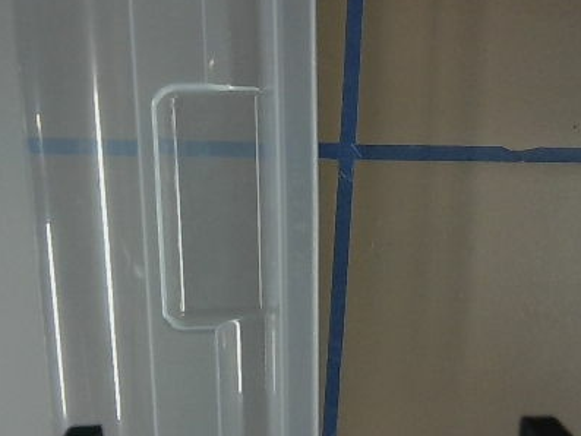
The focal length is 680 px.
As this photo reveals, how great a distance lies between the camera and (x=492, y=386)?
1.586 feet

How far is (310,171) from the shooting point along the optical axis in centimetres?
22.9

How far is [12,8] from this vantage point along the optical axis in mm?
378

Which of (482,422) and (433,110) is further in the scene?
(482,422)

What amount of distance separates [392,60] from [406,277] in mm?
141

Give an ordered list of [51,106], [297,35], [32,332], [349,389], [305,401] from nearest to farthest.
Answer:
[297,35]
[305,401]
[51,106]
[32,332]
[349,389]

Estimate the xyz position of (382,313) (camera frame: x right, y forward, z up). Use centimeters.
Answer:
(6.1, 45.8, -6.3)

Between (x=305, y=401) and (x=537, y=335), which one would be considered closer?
(x=305, y=401)

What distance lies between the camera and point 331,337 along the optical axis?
457mm

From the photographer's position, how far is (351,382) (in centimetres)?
46.7

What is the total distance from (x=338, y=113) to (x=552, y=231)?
16.7 cm

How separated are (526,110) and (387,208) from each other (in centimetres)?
10.8

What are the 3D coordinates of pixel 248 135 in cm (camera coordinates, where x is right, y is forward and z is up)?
(-2.6, 41.4, 5.1)

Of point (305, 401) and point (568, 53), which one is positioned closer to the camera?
point (305, 401)

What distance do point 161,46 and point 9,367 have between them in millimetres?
224

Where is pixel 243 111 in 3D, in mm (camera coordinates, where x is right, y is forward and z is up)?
(-28, 411, 65)

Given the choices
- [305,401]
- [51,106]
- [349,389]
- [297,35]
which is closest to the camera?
[297,35]

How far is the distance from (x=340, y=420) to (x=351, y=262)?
113mm

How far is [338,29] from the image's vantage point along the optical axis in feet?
1.34

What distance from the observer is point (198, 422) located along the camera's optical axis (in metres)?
0.45

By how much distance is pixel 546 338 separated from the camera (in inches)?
18.93

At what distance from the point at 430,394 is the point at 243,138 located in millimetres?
220

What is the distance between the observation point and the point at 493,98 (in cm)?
43.4
